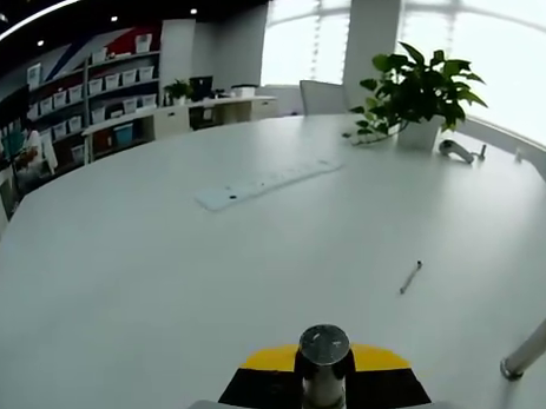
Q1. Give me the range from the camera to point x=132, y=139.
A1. 4.116 m

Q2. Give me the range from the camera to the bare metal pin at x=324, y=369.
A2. 0.081 m

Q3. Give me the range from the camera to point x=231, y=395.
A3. 0.063 m

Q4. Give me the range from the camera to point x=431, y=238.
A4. 0.255 m

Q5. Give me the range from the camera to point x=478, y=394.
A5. 0.086 m

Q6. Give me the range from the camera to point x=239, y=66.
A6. 4.393 m

